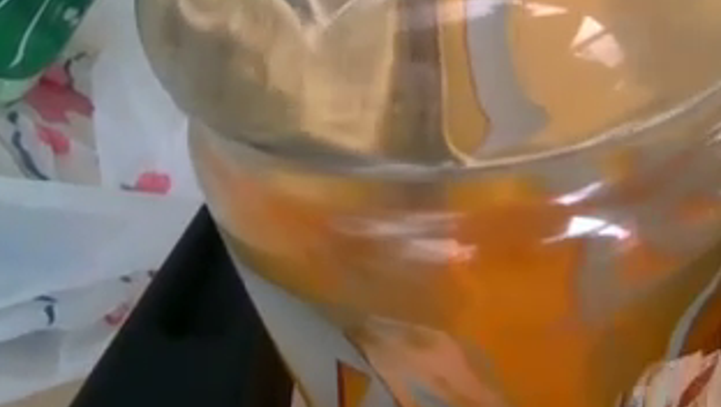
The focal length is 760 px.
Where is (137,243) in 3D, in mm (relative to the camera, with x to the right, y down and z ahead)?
(-67, 12, 243)

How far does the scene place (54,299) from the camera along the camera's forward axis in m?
0.222

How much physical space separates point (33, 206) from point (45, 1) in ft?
0.313

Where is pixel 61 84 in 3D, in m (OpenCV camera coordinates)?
(-0.126, -0.051, 0.336)

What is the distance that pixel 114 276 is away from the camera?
23.7 centimetres

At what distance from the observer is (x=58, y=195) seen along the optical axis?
223 mm

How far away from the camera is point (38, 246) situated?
218mm

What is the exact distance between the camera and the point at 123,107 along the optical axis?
0.344 meters

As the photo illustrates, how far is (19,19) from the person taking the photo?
10.88 inches

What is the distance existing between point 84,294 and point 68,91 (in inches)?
5.46

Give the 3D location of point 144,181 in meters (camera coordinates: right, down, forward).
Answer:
(-0.088, -0.010, 0.326)

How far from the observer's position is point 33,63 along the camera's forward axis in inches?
11.73

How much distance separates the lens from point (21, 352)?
0.216 metres

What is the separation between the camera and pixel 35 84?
326mm

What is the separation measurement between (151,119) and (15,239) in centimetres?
13.5
